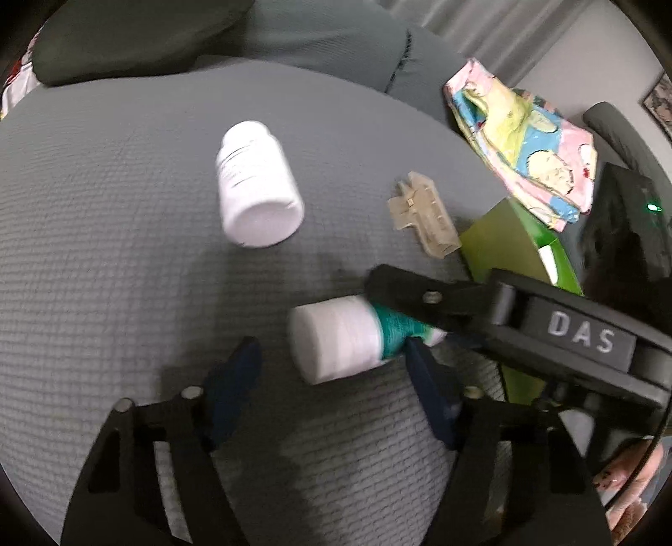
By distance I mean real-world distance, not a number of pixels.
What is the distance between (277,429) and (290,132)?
0.789ft

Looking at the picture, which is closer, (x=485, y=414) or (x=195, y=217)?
(x=485, y=414)

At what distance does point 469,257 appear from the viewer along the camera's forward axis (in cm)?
22.4

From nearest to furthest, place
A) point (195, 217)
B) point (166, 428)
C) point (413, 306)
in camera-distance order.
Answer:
point (166, 428)
point (413, 306)
point (195, 217)

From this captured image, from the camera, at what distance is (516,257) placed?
0.176 meters

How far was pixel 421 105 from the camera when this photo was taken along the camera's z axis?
1.610 feet

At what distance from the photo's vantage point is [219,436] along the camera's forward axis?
62 millimetres

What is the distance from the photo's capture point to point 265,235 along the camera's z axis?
140 mm

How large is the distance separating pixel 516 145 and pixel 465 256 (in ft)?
2.126

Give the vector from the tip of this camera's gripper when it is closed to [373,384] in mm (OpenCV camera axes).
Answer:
(21, 27, 7)

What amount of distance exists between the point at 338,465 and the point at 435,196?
0.227 m

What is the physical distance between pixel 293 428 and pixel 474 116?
2.345ft

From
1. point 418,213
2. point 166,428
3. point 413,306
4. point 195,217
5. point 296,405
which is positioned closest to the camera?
point 166,428

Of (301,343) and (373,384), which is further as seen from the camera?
(373,384)

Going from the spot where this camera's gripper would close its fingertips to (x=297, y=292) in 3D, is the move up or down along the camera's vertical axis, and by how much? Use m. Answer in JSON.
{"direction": "up", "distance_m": 0.026}

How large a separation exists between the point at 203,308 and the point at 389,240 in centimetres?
14.4

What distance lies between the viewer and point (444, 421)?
6.7 cm

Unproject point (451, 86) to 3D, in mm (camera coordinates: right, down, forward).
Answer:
(259, -434, 430)

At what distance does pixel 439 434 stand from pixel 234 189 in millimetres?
139

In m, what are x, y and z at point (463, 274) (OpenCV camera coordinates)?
(0.119, -0.002, 0.225)

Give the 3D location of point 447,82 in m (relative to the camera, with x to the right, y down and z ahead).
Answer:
(0.251, -0.442, 0.429)

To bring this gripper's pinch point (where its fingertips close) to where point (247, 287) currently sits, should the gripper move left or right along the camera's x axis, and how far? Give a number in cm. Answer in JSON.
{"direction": "left", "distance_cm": 4.8}

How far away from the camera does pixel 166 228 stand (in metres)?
0.125

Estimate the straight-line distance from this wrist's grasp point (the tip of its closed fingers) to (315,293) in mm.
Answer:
34

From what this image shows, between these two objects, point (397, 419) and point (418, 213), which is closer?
point (397, 419)

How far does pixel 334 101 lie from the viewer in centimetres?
30.6

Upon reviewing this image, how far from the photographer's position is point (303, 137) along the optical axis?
0.736 ft
